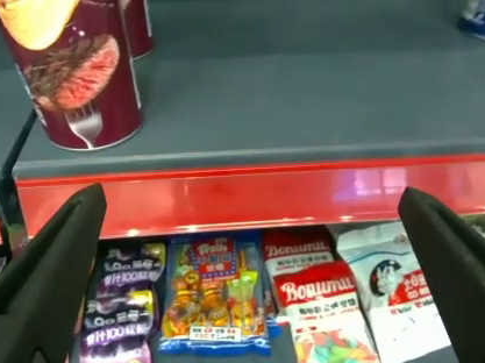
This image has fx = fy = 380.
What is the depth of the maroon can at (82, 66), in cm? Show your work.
Real size ≈ 6.0 cm
Opposite edges: (24, 79), (129, 57)
Apparent size = √((129 − 24)² + (79 − 57)²) = 107 px
Depth = focal length × real size / apparent size = 380 × 6.0 / 107 = 21.3 cm
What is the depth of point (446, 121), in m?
0.264
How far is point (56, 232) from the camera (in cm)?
10.0
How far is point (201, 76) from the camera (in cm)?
31.3
